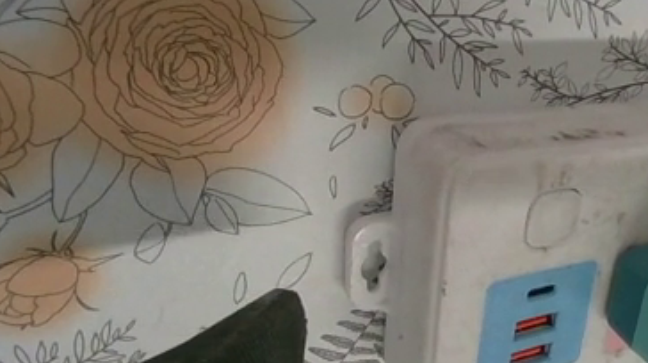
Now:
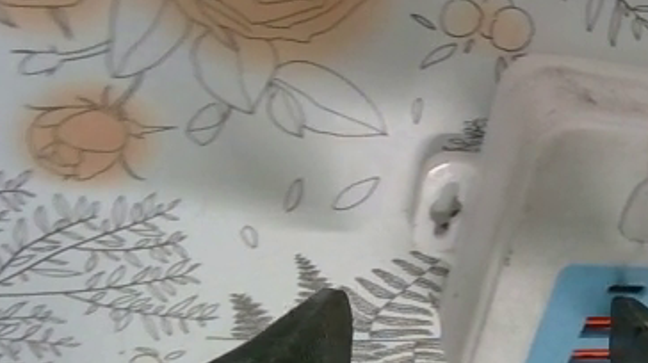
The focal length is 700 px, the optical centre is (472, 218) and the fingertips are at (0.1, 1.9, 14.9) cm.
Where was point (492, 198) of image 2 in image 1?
[415, 243]
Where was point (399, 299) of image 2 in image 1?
[349, 357]
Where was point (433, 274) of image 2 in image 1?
[374, 326]
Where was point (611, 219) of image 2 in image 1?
[517, 235]
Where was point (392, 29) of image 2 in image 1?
[300, 123]
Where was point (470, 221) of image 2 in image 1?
[398, 270]
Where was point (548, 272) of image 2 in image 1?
[478, 292]
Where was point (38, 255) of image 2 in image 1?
out of view
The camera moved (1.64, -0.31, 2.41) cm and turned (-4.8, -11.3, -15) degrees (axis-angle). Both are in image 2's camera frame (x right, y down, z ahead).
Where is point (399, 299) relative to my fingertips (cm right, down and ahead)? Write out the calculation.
Same point in image 1: (349, 357)
Lens distortion: small
Corrected for the turn = (349, 357) rotated by (4.8, 11.3, 15) degrees = (464, 278)
Parallax in x = 464 - 399 = 65 px
Pixels from centre = 464 - 472 = -8 px
Depth = (focal length * move right - pixels from centre * move ahead) / parallax = (700 * 1.64 - (-8) * 2.41) / 65 = (1148 - (-19.28)) / 65 = 1167.28 / 65 = 18.0 cm
Right of the camera = (x - centre x) * depth / focal length = (399 - 472) * 18.0 / 700 = -1.9 cm
Down from the camera = (y - centre y) * depth / focal length = (299 - 218) * 18.0 / 700 = 2.1 cm
Offset = (right, down, depth) - fingertips = (-1.9, 2.1, 18.0) - (0.1, 1.9, 14.9) = (-2.0, 0.2, 3.1) cm
Between the fingers? no
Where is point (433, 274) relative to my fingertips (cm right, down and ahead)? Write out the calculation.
Same point in image 1: (374, 326)
Lens distortion: small
Corrected for the turn = (374, 326) rotated by (4.8, 11.3, 15) degrees = (495, 256)
Parallax in x = 495 - 433 = 62 px
Pixels from centre = 495 - 472 = 23 px
Depth = (focal length * move right - pixels from centre * move ahead) / parallax = (700 * 1.64 - 23 * 2.41) / 62 = (1148 - 55.43) / 62 = 1092.57 / 62 = 17.6 cm
Right of the camera = (x - centre x) * depth / focal length = (433 - 472) * 17.6 / 700 = -1.0 cm
Down from the camera = (y - centre y) * depth / focal length = (274 - 218) * 17.6 / 700 = 1.4 cm
Offset = (right, down, depth) - fingertips = (-1.0, 1.4, 17.6) - (0.1, 1.9, 14.9) = (-1.1, -0.5, 2.7) cm
Between the fingers? no
